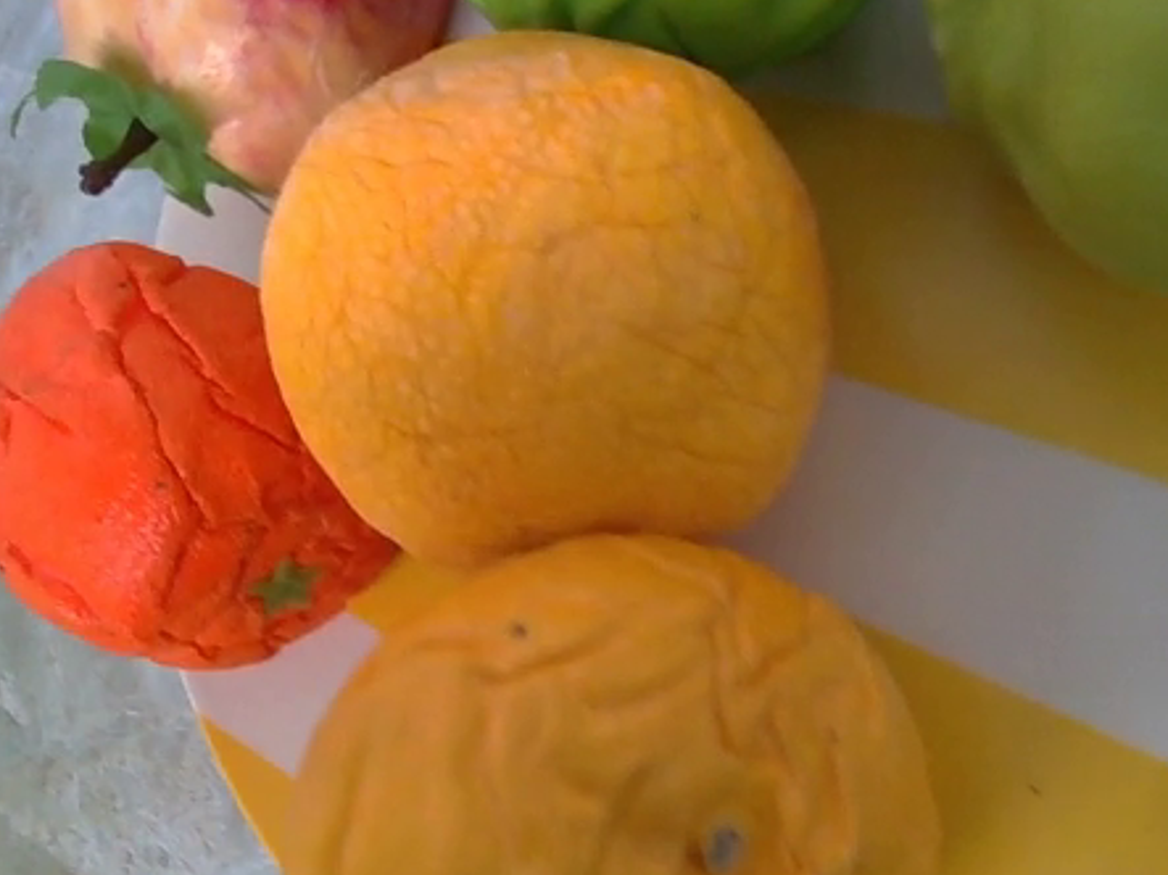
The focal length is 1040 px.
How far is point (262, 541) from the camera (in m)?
0.140
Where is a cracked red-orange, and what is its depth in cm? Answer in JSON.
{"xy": [154, 462], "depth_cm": 13.0}
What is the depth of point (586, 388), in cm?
9.6
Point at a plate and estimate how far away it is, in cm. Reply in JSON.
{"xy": [1100, 594], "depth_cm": 11.9}
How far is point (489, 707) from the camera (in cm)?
8.8
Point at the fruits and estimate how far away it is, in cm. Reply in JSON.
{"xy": [547, 278], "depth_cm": 9.3}
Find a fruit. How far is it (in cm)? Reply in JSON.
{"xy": [615, 871], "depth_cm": 8.6}
